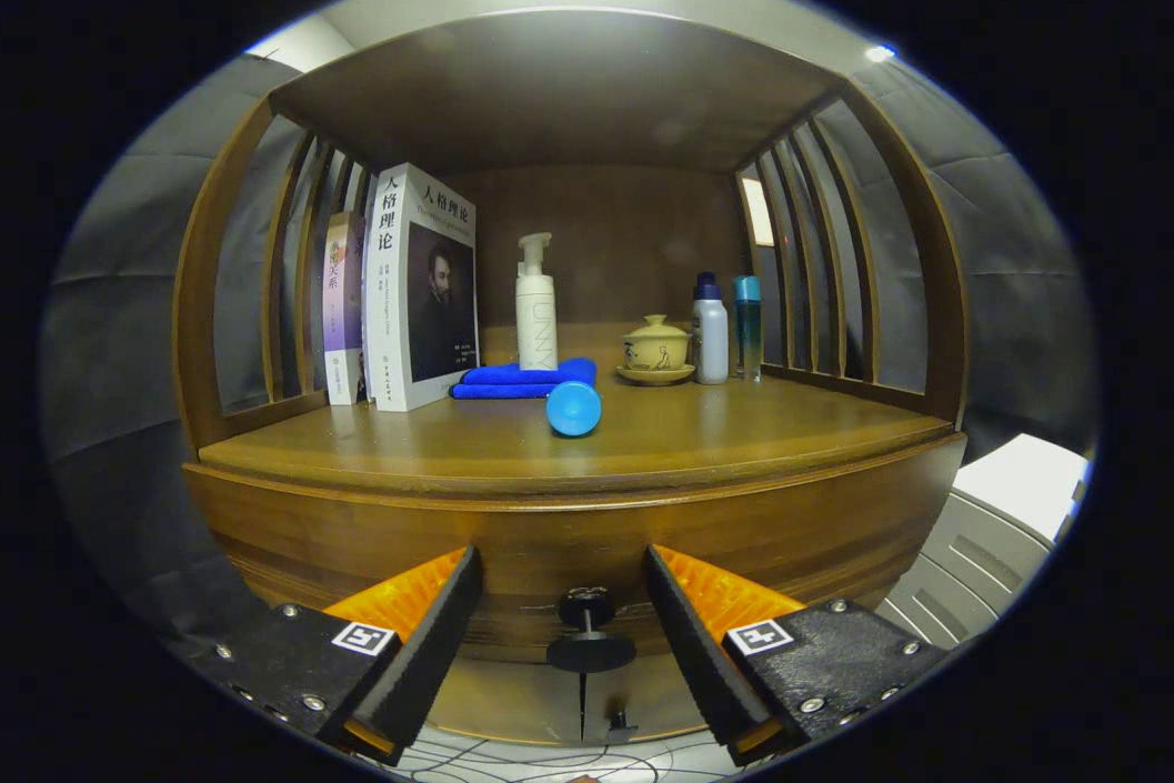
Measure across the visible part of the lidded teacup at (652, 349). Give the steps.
Real span ≈ 6.8 cm
Edges: (623, 344), (686, 356)
Span in pixels = sqrt((686 - 623)^2 + (356 - 344)^2) = 64 px
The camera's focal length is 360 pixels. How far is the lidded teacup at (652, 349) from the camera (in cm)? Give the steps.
Distance = focal length * real span / span in pixels = 360 * 6.8 / 64 = 38.2 cm
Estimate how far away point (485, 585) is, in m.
0.14
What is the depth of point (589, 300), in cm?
47.0
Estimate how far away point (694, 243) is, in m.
0.45
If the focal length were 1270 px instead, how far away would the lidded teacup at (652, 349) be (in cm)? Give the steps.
Distance = focal length * real span / span in pixels = 1270 * 6.8 / 64 = 134.9 cm
